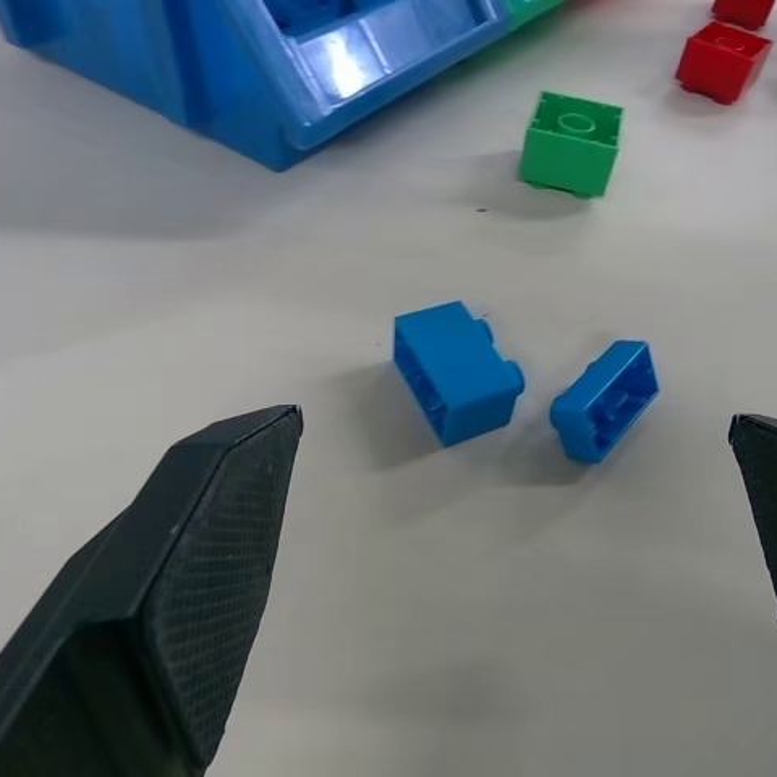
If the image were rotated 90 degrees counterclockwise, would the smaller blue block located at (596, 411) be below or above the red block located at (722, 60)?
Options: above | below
below

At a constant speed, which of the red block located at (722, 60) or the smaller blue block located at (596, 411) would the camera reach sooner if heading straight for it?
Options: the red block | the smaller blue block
the smaller blue block

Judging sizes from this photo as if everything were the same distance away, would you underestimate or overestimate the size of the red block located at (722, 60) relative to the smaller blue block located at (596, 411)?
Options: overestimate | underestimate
underestimate

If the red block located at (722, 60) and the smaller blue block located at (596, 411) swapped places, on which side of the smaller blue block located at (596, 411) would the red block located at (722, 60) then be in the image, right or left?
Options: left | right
left

